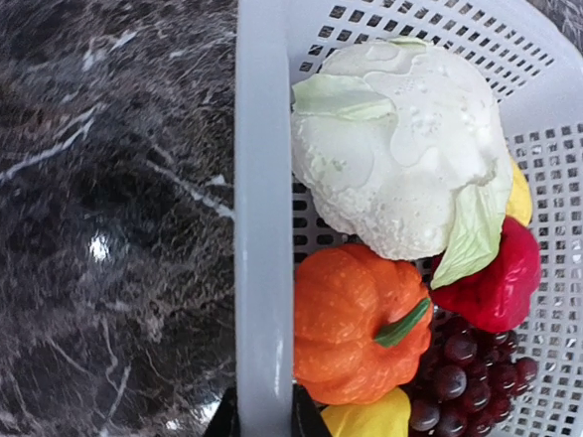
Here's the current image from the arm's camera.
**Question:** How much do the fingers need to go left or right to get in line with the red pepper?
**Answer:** The left-right offset of the red pepper with respect to the end effector is 0.128 m to the right.

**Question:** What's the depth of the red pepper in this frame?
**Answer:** The red pepper appears at a camera distance of 0.156 m.

